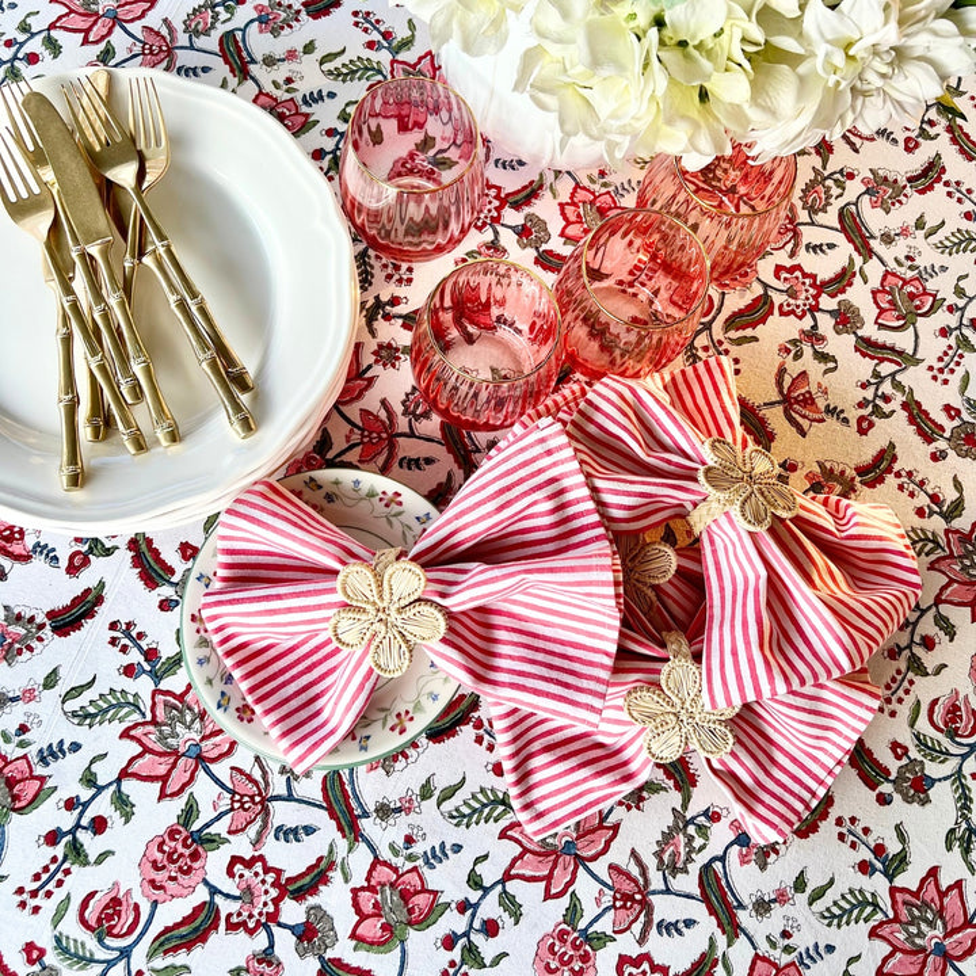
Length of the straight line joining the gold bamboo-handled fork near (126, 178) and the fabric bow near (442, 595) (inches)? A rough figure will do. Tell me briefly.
About 12 inches.

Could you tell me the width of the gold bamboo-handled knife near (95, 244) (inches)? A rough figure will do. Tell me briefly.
About 1 inch.

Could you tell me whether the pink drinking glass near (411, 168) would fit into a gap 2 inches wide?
no

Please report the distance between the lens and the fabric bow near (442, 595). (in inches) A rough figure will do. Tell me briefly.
The depth is 27 inches.

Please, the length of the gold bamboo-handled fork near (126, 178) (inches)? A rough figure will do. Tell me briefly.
Best guess, 9 inches.

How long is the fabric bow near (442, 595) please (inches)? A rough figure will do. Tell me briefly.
That's around 8 inches.

